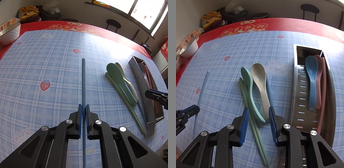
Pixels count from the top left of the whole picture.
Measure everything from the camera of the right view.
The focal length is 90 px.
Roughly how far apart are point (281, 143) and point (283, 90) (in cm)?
14.9

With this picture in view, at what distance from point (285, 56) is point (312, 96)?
0.486 ft

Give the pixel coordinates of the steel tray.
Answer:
(298, 85)

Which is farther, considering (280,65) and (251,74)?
(280,65)

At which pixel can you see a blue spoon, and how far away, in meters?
(311,74), 0.192 meters

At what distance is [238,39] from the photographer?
0.358 m

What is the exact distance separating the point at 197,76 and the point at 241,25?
398mm

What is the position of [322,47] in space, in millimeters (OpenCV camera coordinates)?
(237, -143, 251)

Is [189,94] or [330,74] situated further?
[189,94]

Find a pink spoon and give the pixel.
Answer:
[319, 79]

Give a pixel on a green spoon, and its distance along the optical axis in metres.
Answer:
(249,88), 0.194 metres

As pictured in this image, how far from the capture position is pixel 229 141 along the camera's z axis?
0.188 ft

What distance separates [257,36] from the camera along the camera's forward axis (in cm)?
34.1

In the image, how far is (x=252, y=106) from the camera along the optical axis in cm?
17.6

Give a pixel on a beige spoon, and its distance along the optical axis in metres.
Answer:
(260,79), 0.213 metres

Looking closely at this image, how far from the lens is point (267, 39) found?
0.314 meters

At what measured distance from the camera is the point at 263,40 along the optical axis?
1.042ft

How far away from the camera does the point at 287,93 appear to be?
19.6 centimetres

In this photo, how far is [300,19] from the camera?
39.3 cm

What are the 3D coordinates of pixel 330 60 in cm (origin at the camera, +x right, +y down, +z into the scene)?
(23.5, -8.2, 21.6)

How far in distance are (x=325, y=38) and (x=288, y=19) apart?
0.260 m

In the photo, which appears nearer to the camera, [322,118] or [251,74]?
[322,118]
